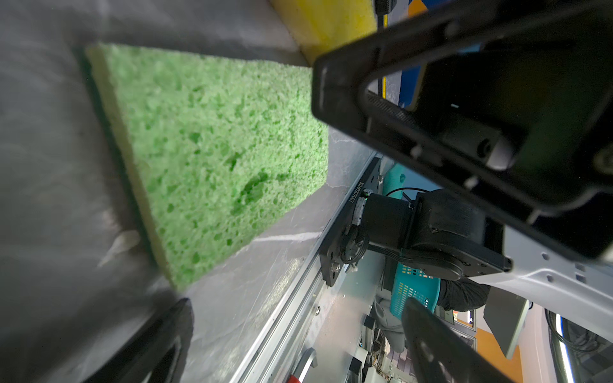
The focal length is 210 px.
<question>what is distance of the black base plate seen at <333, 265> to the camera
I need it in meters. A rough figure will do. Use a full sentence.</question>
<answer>In this image, the depth of the black base plate seen at <333, 265> is roughly 0.25 meters.</answer>
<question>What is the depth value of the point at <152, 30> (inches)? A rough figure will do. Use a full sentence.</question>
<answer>Seen from the camera, the point at <152, 30> lies at a depth of 3 inches.</answer>
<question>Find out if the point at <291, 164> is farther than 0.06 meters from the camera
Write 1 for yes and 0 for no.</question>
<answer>1</answer>
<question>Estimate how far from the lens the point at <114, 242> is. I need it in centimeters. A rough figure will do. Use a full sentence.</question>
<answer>The distance between the lens and the point at <114, 242> is 7 centimeters.</answer>
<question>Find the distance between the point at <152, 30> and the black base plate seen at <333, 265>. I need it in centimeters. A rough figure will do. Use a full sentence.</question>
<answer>From the point at <152, 30> to the black base plate seen at <333, 265> it is 24 centimeters.</answer>
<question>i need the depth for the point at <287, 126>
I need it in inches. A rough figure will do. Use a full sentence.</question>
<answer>In camera coordinates, the point at <287, 126> has a depth of 4 inches.</answer>
